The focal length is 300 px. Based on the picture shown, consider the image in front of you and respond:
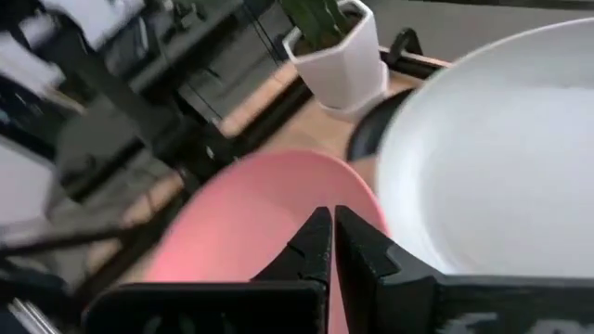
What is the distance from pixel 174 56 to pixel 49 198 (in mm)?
534

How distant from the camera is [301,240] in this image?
7.7 centimetres

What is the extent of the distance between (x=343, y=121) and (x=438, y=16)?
204.1cm

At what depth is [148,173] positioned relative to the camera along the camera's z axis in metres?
0.778

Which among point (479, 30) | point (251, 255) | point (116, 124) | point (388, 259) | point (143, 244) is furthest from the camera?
point (479, 30)

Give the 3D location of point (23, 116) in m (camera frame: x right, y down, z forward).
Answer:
(-2.583, -0.477, 2.750)

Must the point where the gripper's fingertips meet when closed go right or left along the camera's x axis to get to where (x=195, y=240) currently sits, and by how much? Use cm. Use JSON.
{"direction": "left", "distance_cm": 11.0}

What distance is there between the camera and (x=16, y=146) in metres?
2.801

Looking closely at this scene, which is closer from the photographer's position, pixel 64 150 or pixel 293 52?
pixel 293 52

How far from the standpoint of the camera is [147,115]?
500 millimetres

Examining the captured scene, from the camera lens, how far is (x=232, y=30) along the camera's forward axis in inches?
33.24

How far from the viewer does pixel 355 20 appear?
447mm

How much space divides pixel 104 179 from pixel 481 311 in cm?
98.3

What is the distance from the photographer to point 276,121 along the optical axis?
61.9 centimetres

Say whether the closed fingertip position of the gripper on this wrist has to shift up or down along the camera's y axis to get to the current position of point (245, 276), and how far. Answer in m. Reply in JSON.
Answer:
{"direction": "down", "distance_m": 0.071}

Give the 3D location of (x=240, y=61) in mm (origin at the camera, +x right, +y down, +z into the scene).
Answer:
(-676, -1147, 3236)

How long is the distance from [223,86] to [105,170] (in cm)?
246.8

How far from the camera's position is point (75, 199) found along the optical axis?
813 mm

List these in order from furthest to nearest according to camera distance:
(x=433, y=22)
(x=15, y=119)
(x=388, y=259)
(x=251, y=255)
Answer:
(x=15, y=119)
(x=433, y=22)
(x=251, y=255)
(x=388, y=259)

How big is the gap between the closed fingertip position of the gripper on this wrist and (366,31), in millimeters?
381

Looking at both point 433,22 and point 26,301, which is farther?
point 433,22

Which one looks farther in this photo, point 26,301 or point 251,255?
point 26,301

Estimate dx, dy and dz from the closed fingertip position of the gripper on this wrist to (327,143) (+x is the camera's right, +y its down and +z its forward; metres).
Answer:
(0.029, -0.061, 0.404)

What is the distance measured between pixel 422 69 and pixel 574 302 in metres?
0.518

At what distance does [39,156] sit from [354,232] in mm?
3881

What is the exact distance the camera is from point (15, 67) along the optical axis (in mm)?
2456

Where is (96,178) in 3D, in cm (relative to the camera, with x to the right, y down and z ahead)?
(-56.9, 2.8, 81.8)
